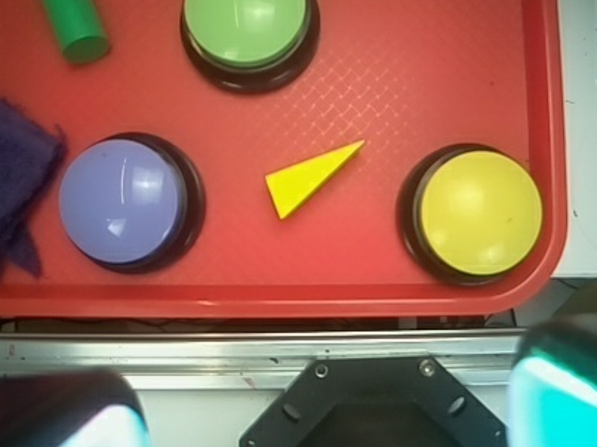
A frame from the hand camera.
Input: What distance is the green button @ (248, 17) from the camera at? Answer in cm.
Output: Depth: 26.3 centimeters.
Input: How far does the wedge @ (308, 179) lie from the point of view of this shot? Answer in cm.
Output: It's about 26.3 centimeters away.
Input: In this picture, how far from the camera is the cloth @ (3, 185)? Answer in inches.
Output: Around 11.1 inches.
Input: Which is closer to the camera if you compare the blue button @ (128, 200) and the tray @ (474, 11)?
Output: Should be the blue button.
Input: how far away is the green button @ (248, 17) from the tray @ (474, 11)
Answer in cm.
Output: 14.4 centimeters or so.
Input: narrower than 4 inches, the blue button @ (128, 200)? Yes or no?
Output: yes
